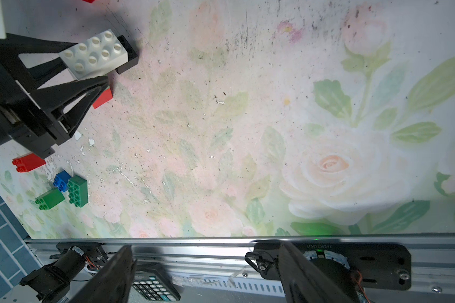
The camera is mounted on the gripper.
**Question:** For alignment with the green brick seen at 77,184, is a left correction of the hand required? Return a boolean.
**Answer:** true

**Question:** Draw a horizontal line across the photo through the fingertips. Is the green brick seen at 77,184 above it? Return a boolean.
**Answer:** True.

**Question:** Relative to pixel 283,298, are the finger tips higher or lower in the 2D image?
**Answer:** In the 2D image, the finger tips appear higher than pixel 283,298.

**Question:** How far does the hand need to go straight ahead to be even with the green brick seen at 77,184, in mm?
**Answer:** The forward distance from the fingertips along the gripper's axis to the green brick seen at 77,184 is 253 mm.

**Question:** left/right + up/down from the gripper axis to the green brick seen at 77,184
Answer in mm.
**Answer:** The alignment correction needed for the green brick seen at 77,184 in the gripper frame is 274 mm to the left and 154 mm down.

